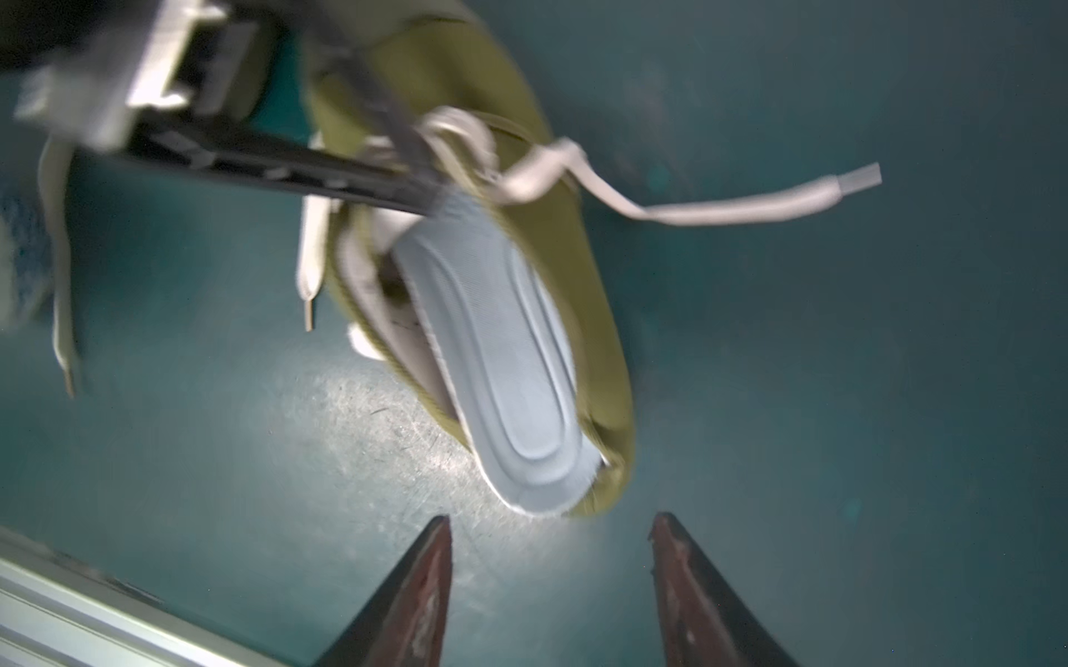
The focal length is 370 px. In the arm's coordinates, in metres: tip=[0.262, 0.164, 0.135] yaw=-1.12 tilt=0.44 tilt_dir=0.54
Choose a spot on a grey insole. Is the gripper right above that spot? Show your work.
Grey insole: at (503, 359)
Spot straight below the gripper: (556, 448)
Error right in the image ≈ -0.025 m
Error up in the image ≈ 0.035 m
Image right, in the arm's axes = (cos(yaw), sin(yaw)) = (cos(-1.12), sin(-1.12)) = (0.436, -0.900)
Image up, in the arm's axes = (-sin(yaw), cos(yaw)) = (0.900, 0.436)
Move = error right * image right + error up * image up = -0.025 * (0.436, -0.900) + 0.035 * (0.900, 0.436) = (0.021, 0.038) m
New position = tip + move = (0.262, 0.164) + (0.021, 0.038) = (0.283, 0.202) m
Distance to move = sqrt(0.021^2 + 0.038^2) = 0.043 m
Lined up (within 0.02 m)? 0.043 >= 0.02, so no
